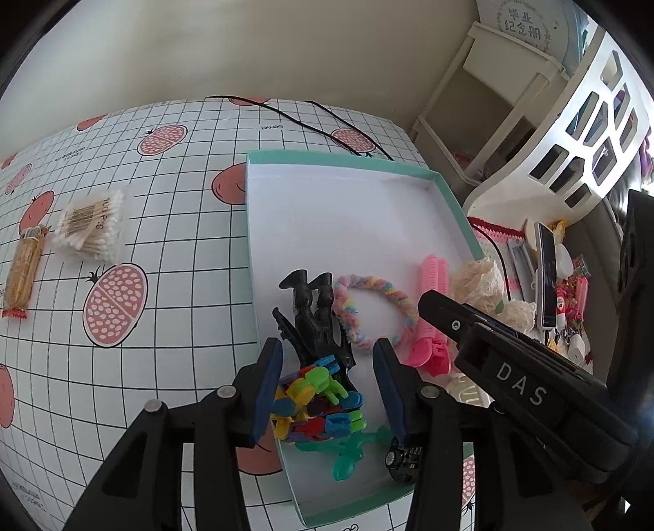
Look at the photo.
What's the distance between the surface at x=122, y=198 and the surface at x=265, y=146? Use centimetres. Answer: The distance is about 17.2 centimetres.
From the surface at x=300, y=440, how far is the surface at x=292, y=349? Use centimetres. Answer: That's roughly 7.2 centimetres.
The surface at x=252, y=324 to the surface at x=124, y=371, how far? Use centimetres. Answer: Around 10.6 centimetres.
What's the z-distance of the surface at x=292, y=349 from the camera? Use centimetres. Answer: The camera is 16.8 centimetres from the surface at x=292, y=349.
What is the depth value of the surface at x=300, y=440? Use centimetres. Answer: Depth: 10.5 centimetres.
